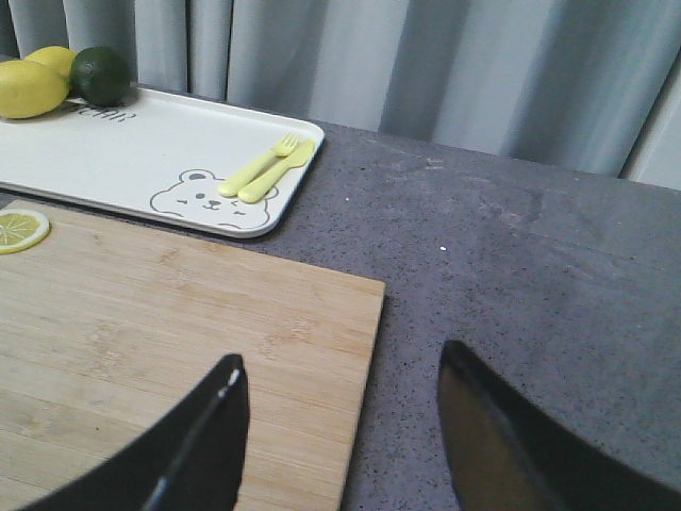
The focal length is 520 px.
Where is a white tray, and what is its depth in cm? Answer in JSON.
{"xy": [152, 157], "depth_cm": 56.7}
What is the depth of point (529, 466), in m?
0.068
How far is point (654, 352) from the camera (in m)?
0.417
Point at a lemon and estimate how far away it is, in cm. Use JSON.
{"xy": [34, 89], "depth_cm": 57.9}
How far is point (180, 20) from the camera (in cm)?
69.4
